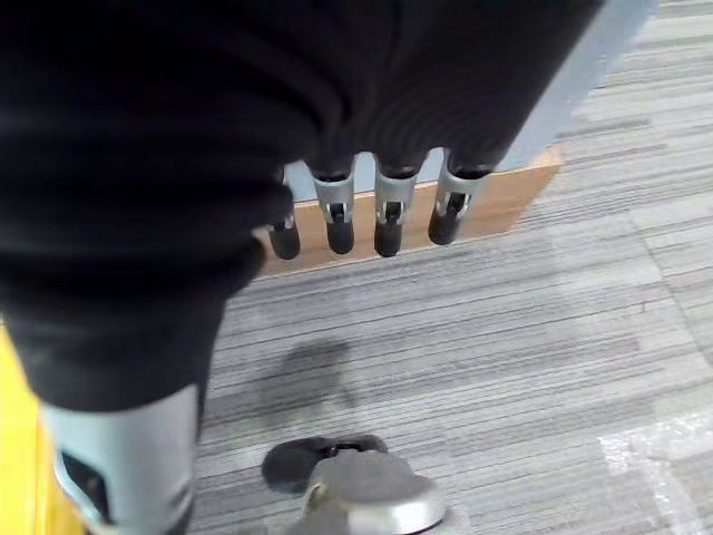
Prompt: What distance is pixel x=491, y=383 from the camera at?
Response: 56.2cm

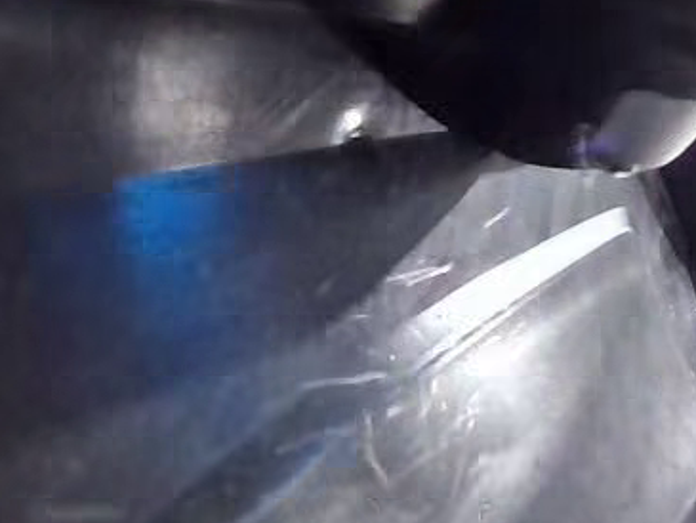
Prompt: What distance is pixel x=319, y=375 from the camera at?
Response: 10.0cm

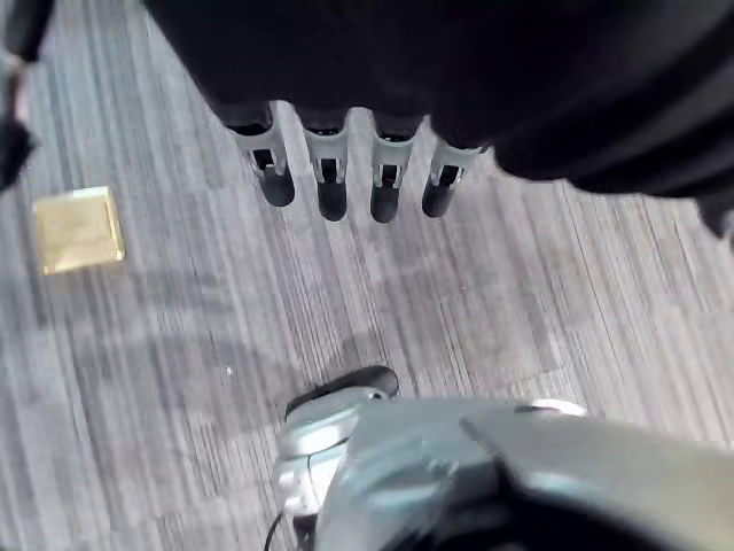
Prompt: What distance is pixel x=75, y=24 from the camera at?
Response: 60.3cm

